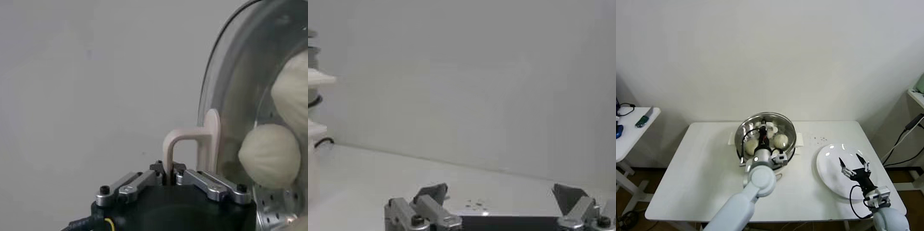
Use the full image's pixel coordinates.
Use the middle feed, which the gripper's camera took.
(1) Which lies at the greater depth: point column 585, row 58 or point column 331, row 71?
A. point column 331, row 71 B. point column 585, row 58
Solution: A.
(2) what is distance of point column 327, row 45 to the camera
A. 654 mm B. 1321 mm
Solution: A.
(3) Distance of point column 583, row 154 from the lens?
A. 985 mm B. 560 mm C. 318 mm
Solution: B.
(4) What's the distance from my viewpoint to point column 389, row 66?
A. 625 mm B. 315 mm
Solution: A.
(5) From the camera, how far is point column 539, row 147?
A. 871 mm B. 254 mm C. 578 mm D. 383 mm
Solution: C.
(6) How far is point column 599, row 202 from where the picture was taken?
A. 1104 mm B. 503 mm
Solution: B.
(7) Could you tell me how far apart point column 585, row 58 and point column 599, row 202 really are?
A. 1222 mm B. 582 mm C. 277 mm
Solution: C.
